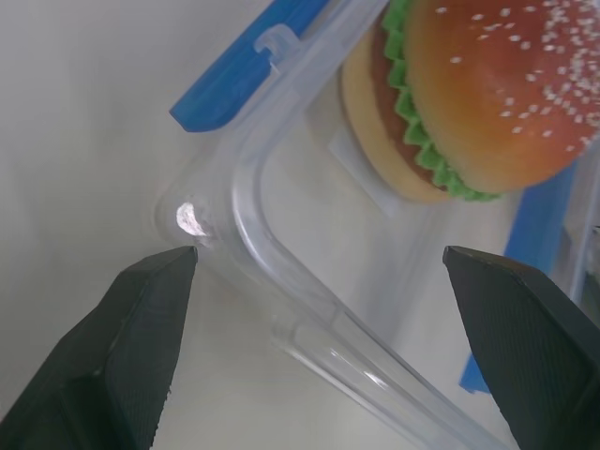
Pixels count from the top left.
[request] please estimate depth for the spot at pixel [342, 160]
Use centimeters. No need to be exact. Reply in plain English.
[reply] Along the camera's viewing axis, the spot at pixel [342, 160] is 15 cm out.
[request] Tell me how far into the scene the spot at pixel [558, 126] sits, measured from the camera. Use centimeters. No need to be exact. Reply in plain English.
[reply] From the lens, the spot at pixel [558, 126] is about 13 cm away.
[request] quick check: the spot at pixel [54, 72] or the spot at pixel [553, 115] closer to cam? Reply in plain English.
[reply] Between the spot at pixel [54, 72] and the spot at pixel [553, 115], the one more in the foreground is the spot at pixel [54, 72].
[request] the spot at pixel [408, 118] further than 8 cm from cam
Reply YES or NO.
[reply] YES.
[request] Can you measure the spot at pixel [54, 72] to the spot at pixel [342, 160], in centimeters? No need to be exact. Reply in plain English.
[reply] The real-world distance between the spot at pixel [54, 72] and the spot at pixel [342, 160] is approximately 10 cm.
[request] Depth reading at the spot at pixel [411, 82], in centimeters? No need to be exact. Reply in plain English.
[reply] The camera depth at the spot at pixel [411, 82] is 14 cm.
